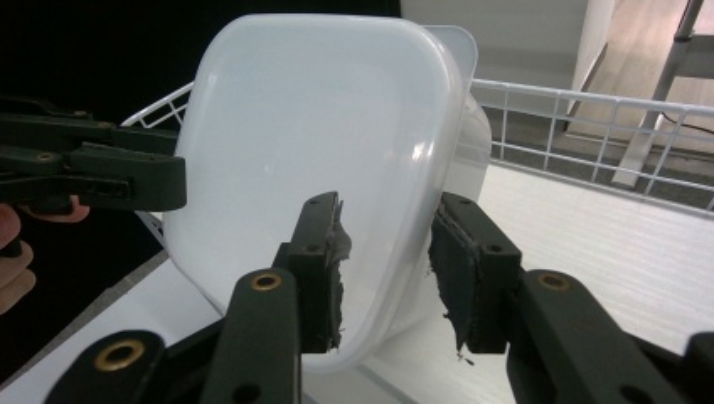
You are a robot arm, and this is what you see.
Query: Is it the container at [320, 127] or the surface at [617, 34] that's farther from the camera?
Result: surface at [617, 34]
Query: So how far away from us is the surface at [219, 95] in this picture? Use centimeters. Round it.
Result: 18
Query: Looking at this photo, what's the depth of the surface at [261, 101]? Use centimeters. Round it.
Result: 17
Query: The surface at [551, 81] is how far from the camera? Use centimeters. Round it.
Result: 148
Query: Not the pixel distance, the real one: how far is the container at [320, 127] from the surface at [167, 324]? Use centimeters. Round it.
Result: 39
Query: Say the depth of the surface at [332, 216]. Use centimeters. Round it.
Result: 9
